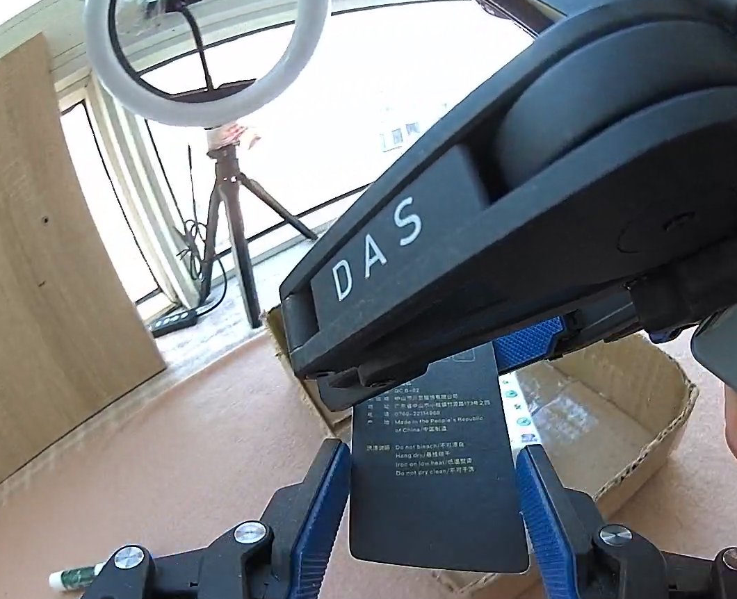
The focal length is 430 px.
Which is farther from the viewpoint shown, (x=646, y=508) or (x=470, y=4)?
(x=470, y=4)

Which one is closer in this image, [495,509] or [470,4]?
[495,509]

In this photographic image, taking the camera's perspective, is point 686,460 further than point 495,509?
Yes

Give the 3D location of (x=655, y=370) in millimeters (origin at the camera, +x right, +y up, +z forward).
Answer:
(153, -36, 189)

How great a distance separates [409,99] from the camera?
2.114ft

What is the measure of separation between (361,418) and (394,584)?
0.111 metres

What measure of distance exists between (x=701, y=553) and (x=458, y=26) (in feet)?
2.561

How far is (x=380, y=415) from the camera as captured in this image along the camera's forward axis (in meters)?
0.131

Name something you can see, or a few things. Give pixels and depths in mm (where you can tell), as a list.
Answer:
- black card [439,490]: 111 mm
- cardboard box [640,456]

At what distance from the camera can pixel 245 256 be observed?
42.0 cm

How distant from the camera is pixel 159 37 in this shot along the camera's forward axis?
1.255ft

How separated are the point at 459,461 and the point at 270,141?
546mm

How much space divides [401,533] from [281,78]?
0.383 meters

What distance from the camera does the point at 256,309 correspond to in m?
0.418

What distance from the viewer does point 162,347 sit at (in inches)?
16.84

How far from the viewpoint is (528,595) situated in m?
0.150

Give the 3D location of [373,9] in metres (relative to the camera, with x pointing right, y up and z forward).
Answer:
(-0.011, 0.437, 0.538)

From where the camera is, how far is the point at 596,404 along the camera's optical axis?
0.735ft
